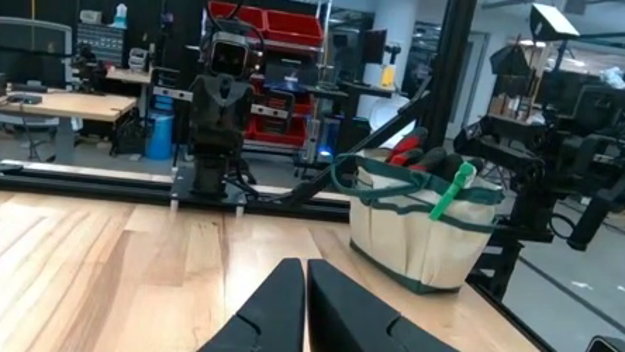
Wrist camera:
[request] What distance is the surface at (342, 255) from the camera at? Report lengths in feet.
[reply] 2.2
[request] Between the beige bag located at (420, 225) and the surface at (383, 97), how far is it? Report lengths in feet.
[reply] 12.4
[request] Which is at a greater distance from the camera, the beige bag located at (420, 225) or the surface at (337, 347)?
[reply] beige bag located at (420, 225)
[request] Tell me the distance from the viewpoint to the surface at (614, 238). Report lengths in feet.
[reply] 14.2
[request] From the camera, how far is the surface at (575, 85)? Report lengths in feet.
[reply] 2.7
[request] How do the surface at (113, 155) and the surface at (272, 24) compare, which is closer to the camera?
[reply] surface at (113, 155)
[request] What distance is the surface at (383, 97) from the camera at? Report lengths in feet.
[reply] 13.9
